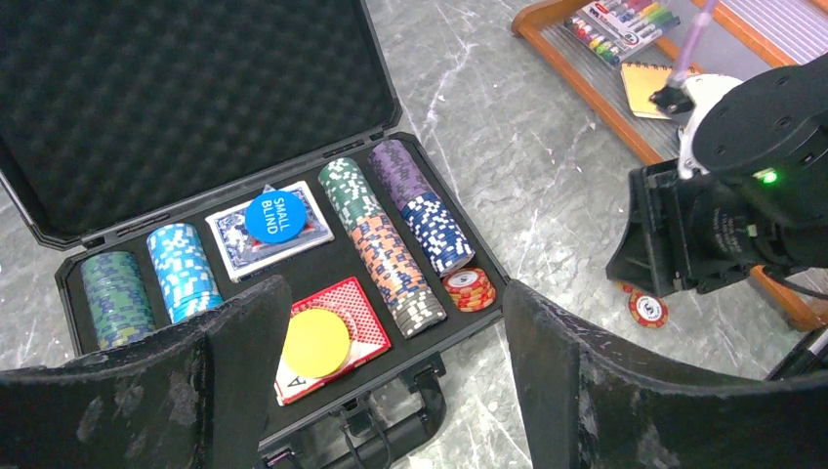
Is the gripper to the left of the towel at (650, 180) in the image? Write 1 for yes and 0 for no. not in this picture
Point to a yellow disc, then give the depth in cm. (315, 343), 30.7 centimeters
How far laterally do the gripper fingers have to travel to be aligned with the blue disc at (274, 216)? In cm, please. left by 11.0 centimeters
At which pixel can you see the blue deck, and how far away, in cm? (229, 239), 35.4 centimeters
